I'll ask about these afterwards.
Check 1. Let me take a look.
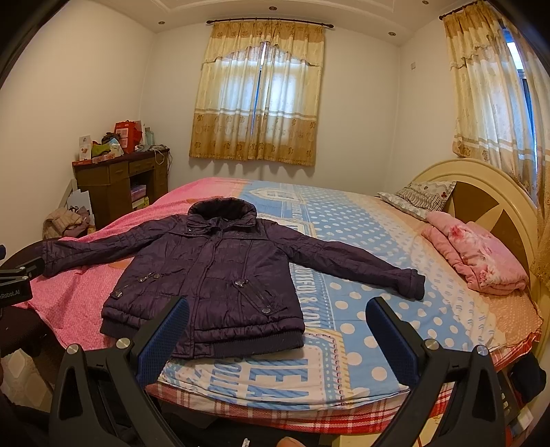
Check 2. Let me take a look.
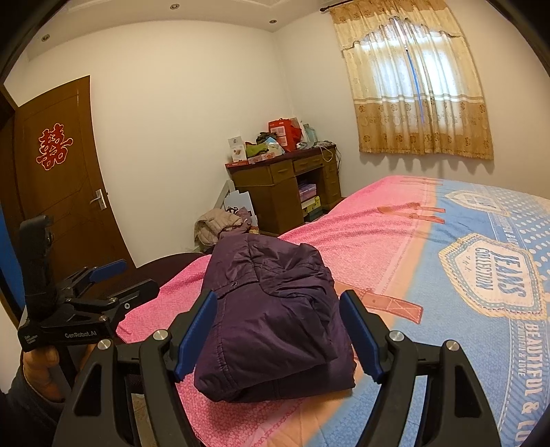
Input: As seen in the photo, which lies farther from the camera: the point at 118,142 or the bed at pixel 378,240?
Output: the point at 118,142
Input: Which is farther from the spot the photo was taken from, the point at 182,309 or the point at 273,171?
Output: the point at 273,171
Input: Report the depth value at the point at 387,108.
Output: 1.6 m
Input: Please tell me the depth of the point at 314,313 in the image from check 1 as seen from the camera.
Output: 0.4 m
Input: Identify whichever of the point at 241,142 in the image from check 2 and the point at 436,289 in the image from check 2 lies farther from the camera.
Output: the point at 241,142 in the image from check 2
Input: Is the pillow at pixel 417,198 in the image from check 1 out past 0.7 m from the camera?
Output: yep
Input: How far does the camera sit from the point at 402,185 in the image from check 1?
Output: 2.0 m
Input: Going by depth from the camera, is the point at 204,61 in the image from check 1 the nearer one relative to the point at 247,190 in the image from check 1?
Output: nope
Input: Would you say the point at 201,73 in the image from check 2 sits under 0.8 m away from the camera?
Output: nope
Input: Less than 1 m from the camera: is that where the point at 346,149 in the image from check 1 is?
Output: nope
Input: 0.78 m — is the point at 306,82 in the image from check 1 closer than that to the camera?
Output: nope
